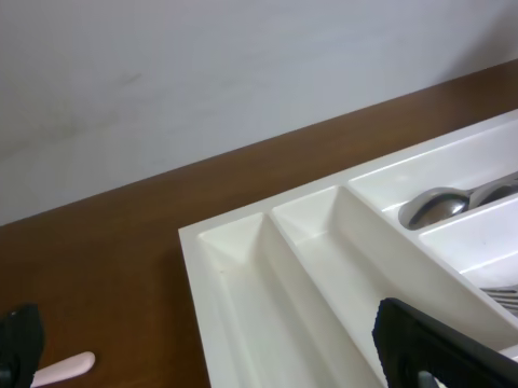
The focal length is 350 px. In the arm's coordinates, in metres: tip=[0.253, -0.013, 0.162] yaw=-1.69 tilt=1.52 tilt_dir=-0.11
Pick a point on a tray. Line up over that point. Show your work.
Tray: pixel (298, 260)
Spot straight below the gripper: below the image
Gap right in the image ~ 0.039 m
Gap up in the image ~ 0.167 m
Image right, in the arm's axes = (cos(yaw), sin(yaw)) = (cos(-1.69), sin(-1.69)) = (-0.119, -0.993)
Image up, in the arm's axes = (-sin(yaw), cos(yaw)) = (0.993, -0.119)
Move = gap right * image right + gap up * image up = 0.039 * (-0.119, -0.993) + 0.167 * (0.993, -0.119) = (0.161, -0.059) m
Target = tip + move = (0.253, -0.013) + (0.161, -0.059) = (0.414, -0.072) m
Distance to move = sqrt(0.161**2 + (-0.059)**2) = 0.171 m
Lined up already (within 0.02 m)? 0.171 >= 0.02, so no
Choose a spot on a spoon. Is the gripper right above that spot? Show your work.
Spoon: pixel (441, 203)
Spot straight below the gripper: below the image
Gap right in the image ~ 0.192 m
Gap up in the image ~ 0.229 m
Image right, in the arm's axes = (cos(yaw), sin(yaw)) = (cos(-1.69), sin(-1.69)) = (-0.119, -0.993)
Image up, in the arm's axes = (-sin(yaw), cos(yaw)) = (0.993, -0.119)
Move = gap right * image right + gap up * image up = 0.192 * (-0.119, -0.993) + 0.229 * (0.993, -0.119) = (0.205, -0.218) m
Target = tip + move = (0.253, -0.013) + (0.205, -0.218) = (0.458, -0.231) m
Distance to move = sqrt(0.205**2 + (-0.218)**2) = 0.299 m
Lined up (within 0.02 m)? 0.299 >= 0.02, so no
